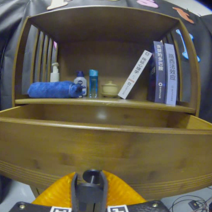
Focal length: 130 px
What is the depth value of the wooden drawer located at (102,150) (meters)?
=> 0.132 meters or so.
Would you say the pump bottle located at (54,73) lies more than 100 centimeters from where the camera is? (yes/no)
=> No.
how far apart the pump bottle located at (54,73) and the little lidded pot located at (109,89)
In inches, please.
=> Just about 10.3 inches.
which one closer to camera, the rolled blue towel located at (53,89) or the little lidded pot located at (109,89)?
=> Closer: the rolled blue towel
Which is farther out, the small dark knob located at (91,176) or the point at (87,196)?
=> That would be the small dark knob located at (91,176).
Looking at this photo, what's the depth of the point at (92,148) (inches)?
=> 5.2 inches or so.
